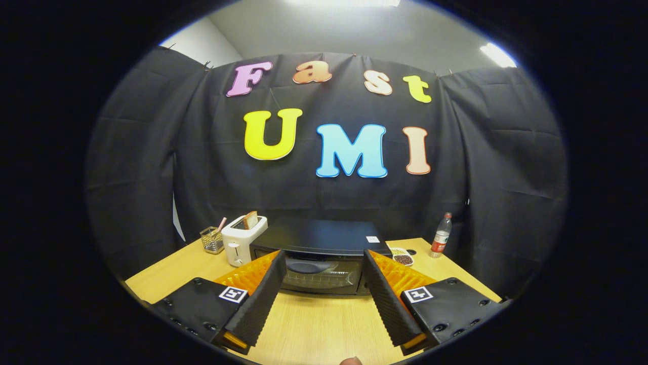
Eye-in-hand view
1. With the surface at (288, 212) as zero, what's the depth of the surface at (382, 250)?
Around -51.9 cm
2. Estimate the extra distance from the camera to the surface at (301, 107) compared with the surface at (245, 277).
Around 76.8 cm
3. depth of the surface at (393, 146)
Around 88.3 cm
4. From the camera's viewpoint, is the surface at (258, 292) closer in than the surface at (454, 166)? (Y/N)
Y
